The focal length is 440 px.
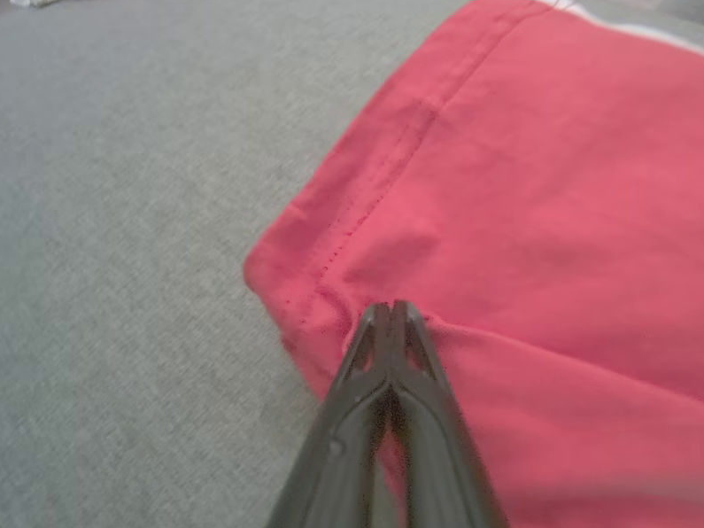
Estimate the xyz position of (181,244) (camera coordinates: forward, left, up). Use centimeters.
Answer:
(15.9, 6.0, 0.7)

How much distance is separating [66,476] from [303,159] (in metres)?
0.127

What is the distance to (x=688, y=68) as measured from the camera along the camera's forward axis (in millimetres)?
104

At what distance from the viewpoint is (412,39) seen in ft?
0.724

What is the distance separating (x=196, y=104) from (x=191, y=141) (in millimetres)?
28

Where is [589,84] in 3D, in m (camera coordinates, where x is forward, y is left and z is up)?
(0.107, -0.060, 0.045)

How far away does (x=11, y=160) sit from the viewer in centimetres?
21.5

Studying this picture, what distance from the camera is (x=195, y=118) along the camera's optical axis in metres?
0.205

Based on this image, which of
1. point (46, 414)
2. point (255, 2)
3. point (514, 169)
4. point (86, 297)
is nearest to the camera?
point (514, 169)

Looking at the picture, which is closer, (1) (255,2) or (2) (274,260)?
(2) (274,260)

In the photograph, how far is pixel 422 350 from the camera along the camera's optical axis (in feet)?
0.273

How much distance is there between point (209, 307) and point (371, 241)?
62 mm

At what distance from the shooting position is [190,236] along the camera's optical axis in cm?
16.1

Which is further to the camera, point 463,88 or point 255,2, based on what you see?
point 255,2

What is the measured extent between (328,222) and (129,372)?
0.253 ft

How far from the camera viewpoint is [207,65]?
0.766ft

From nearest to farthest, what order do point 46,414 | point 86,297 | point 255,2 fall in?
1. point 46,414
2. point 86,297
3. point 255,2

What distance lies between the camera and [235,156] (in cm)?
18.3

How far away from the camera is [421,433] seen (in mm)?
66

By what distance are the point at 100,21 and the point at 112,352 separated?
262 mm

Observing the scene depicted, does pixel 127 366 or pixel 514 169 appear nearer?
pixel 514 169

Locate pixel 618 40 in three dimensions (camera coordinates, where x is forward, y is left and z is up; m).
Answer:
(0.113, -0.072, 0.061)

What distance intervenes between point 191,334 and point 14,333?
0.068 metres
